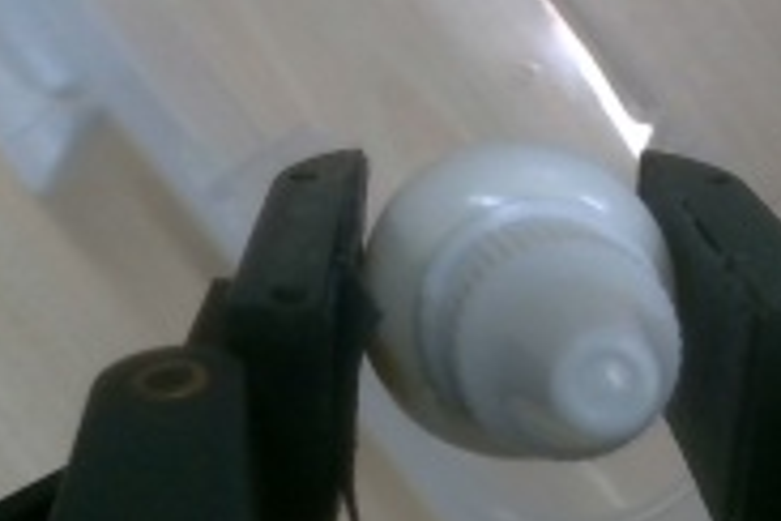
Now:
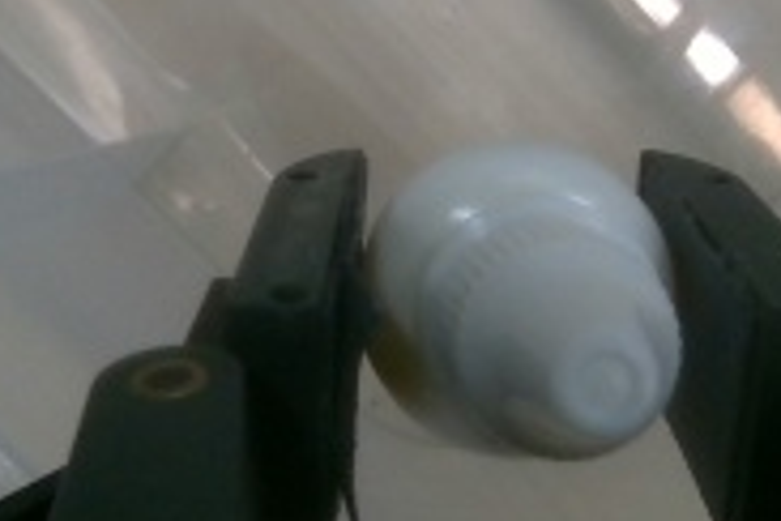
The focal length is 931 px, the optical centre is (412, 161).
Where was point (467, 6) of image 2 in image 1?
[539, 74]
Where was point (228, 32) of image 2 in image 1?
[370, 75]
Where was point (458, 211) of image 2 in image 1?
moved
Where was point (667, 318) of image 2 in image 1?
on the gripper
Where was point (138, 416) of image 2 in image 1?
on the gripper
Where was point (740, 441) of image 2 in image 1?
on the gripper
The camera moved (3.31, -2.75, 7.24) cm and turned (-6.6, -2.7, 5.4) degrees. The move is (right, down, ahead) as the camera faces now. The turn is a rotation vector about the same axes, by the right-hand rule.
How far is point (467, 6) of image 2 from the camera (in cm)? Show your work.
In image 1: (539, 74)
Lens distortion: small
Corrected for the turn = (539, 74) rotated by (6.6, 2.7, -5.4) degrees = (573, -51)
Disparity in x = 573 - 467 = 106 px
Pixels from centre = 573 - 412 = 161 px
Depth = (focal length · move right - pixels from centre · move ahead) / disparity = (931 · 3.31 - 161 · 7.24) / 106 = (3081.61 - 1165.64) / 106 = 1915.97 / 106 = 18.1 cm
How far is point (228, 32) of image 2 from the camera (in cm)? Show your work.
In image 1: (370, 75)
Lens distortion: small
Corrected for the turn = (370, 75) rotated by (6.6, 2.7, -5.4) degrees = (400, -32)
Disparity in x = 400 - 228 = 172 px
Pixels from centre = 400 - 412 = -12 px
Depth = (focal length · move right - pixels from centre · move ahead) / disparity = (931 · 3.31 - (-12) · 7.24) / 172 = (3081.61 - (-86.88)) / 172 = 3168.49 / 172 = 18.4 cm
